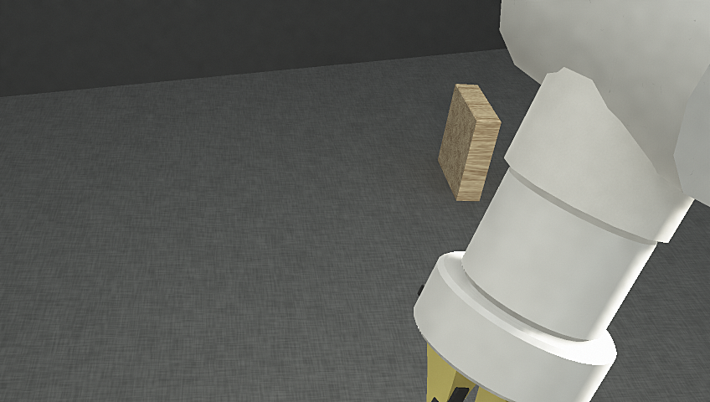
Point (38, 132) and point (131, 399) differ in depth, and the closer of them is point (131, 399).
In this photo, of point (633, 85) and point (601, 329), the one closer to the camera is point (633, 85).
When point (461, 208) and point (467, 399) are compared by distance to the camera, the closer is point (467, 399).
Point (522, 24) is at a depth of 0.9 feet.
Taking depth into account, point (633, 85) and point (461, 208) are 8.4 feet apart.
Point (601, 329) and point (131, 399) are 5.8 feet apart.
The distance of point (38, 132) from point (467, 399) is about 6.2 feet.
